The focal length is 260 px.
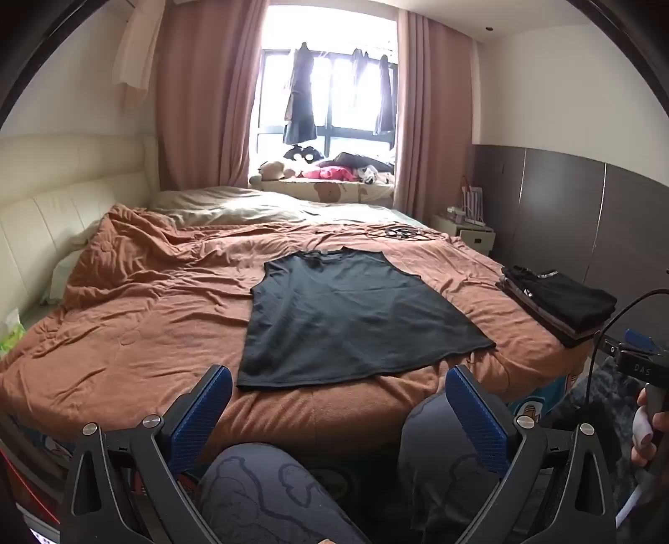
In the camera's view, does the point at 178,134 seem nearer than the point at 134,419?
No

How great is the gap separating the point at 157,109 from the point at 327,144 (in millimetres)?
1523

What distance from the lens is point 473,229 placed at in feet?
5.46

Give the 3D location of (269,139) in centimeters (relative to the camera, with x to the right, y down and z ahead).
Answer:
(-58.8, -131.1, 192.2)

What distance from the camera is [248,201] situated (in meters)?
1.29

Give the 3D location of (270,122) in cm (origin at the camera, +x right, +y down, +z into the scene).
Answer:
(-56.7, -144.3, 183.2)

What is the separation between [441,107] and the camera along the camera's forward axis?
1589 mm

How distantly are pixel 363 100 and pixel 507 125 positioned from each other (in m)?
1.30

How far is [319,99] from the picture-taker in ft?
5.98

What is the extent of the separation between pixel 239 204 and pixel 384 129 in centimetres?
157.9

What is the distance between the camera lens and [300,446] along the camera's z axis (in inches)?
11.51

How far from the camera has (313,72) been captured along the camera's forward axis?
1.61 metres

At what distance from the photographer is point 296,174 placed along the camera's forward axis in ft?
5.88

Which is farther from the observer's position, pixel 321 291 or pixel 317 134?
pixel 317 134

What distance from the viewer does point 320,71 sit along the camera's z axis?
166.3 centimetres

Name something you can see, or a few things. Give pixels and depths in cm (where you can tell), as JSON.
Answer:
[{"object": "cover", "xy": [401, 232], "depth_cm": 113.0}, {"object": "cream headboard", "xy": [50, 217]}, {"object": "orange-brown bedcover", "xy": [146, 317], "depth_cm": 47.4}]

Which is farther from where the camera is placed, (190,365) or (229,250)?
(229,250)

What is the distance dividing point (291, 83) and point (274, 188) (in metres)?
1.00
